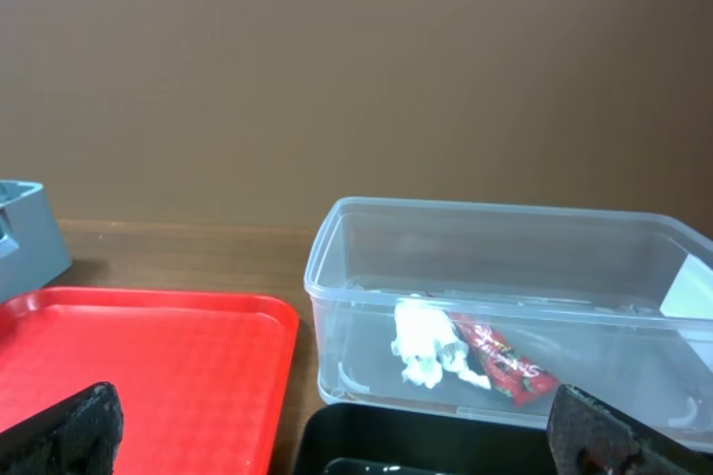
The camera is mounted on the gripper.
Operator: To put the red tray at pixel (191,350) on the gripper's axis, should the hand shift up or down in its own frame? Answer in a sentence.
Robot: It's down in the gripper's frame.
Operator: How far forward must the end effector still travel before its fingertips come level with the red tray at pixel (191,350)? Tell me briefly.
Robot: 24.5 centimeters in the pointing direction.
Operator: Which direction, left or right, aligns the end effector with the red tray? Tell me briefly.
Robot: Looks like left.
